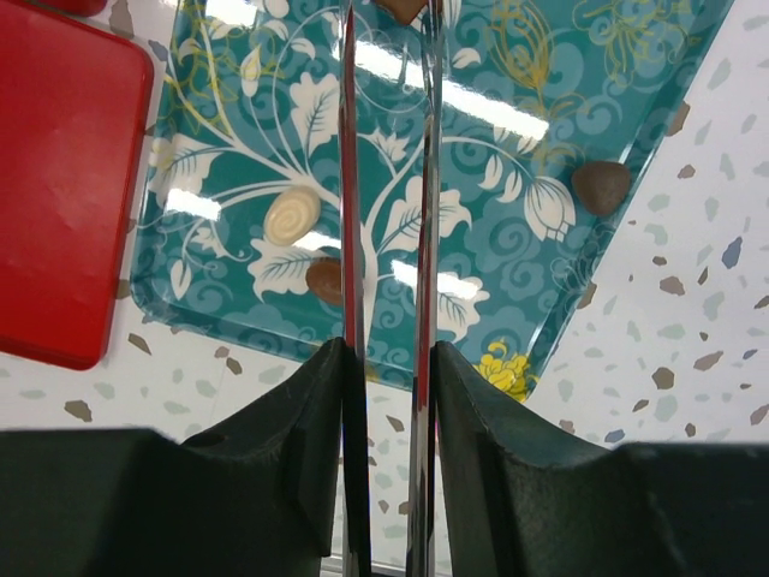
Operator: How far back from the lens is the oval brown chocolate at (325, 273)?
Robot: About 275 mm
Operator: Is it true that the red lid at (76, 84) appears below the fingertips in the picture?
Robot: No
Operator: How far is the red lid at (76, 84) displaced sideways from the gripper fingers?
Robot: Left by 169 mm
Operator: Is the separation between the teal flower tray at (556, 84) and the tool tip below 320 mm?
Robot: Yes
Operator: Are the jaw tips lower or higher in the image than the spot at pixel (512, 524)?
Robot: Higher
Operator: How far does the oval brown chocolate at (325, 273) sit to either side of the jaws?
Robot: Left by 39 mm
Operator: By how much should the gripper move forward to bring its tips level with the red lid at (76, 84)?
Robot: About 165 mm
